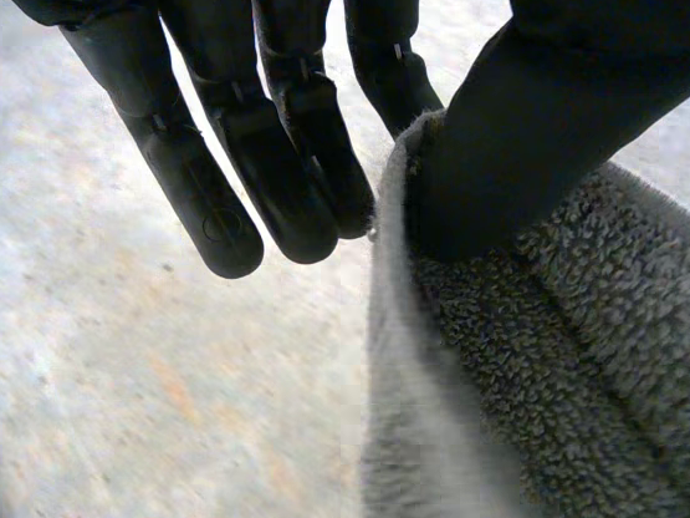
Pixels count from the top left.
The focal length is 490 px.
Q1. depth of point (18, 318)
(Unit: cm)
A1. I'd estimate 62.9 cm.

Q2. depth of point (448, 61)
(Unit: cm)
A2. I'd estimate 79.2 cm.

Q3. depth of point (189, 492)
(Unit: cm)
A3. I'd estimate 52.8 cm.

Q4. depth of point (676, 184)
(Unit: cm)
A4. I'd estimate 66.4 cm.

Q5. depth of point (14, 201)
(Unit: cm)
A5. I'd estimate 71.0 cm.

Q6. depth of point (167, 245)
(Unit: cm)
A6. I'd estimate 66.5 cm.

